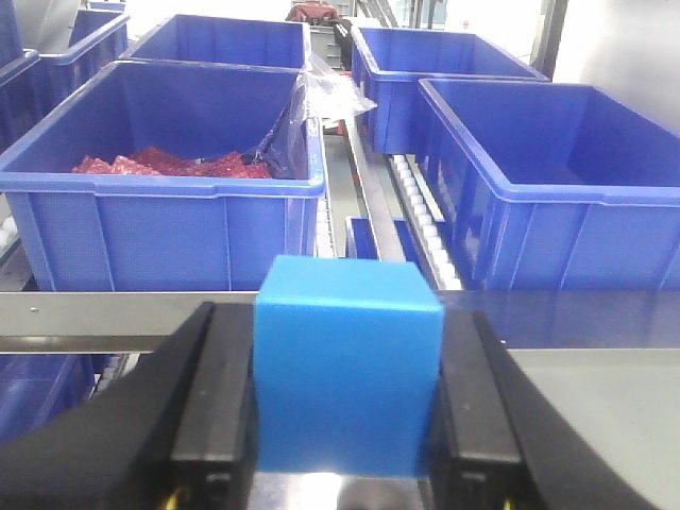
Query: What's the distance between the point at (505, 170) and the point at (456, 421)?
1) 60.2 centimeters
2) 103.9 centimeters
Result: 2
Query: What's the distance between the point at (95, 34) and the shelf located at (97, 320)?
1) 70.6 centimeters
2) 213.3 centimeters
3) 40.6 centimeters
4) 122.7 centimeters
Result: 1
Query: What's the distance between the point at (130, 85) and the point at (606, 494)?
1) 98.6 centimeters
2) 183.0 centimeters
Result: 1
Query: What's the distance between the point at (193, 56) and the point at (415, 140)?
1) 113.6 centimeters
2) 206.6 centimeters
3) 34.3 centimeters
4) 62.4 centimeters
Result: 4
